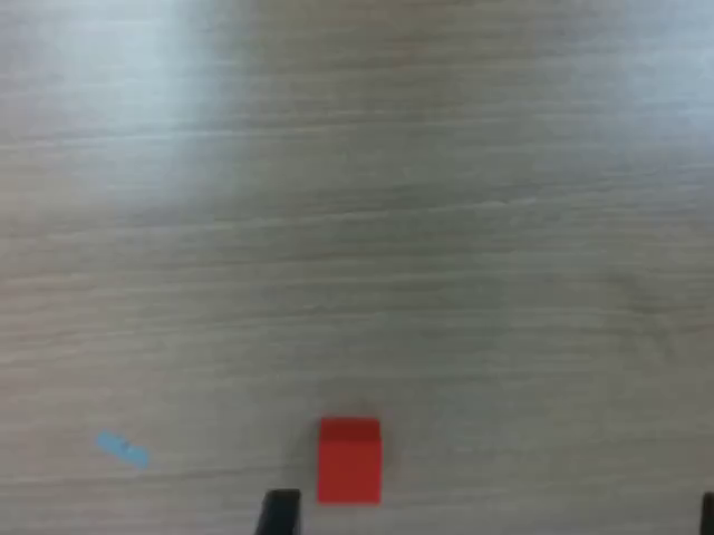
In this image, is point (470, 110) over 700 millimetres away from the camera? no
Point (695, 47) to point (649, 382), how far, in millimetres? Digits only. 137
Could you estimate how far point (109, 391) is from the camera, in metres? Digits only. 0.286
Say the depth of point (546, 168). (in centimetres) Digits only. 27.7
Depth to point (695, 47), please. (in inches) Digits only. 10.7
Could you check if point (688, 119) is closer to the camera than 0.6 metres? yes
